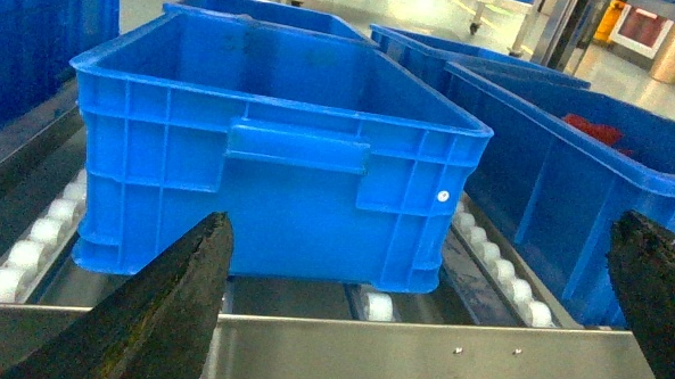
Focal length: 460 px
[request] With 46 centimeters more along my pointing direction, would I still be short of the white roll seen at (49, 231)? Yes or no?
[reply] no
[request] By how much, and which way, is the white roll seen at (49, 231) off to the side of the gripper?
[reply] 28.1 centimeters left
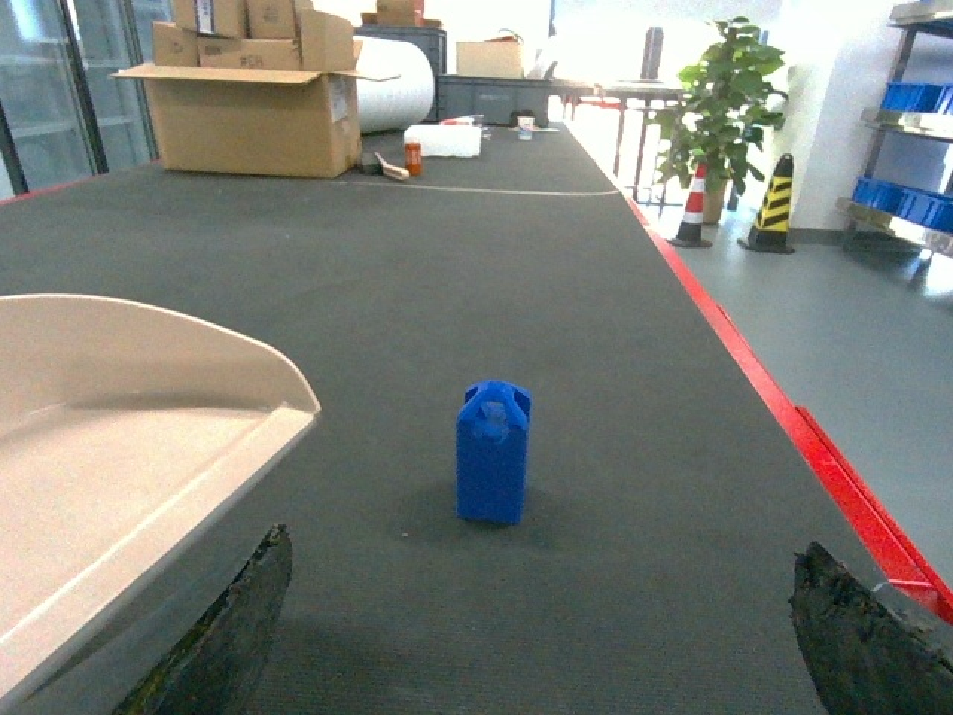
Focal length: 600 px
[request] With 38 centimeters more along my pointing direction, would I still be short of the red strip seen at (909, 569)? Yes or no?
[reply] no
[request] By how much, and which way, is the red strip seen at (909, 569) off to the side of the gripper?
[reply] 21.9 centimeters right
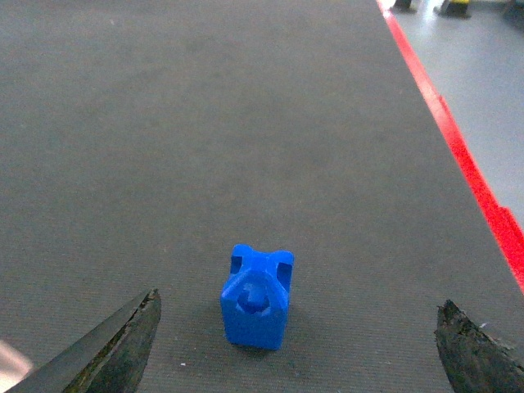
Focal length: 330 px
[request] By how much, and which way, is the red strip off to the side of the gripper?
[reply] 20.5 centimeters right
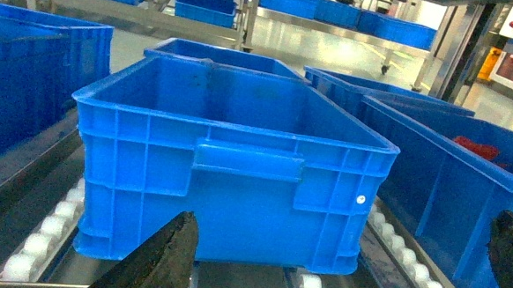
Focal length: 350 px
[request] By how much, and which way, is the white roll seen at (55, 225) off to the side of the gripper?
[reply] 28.3 centimeters left
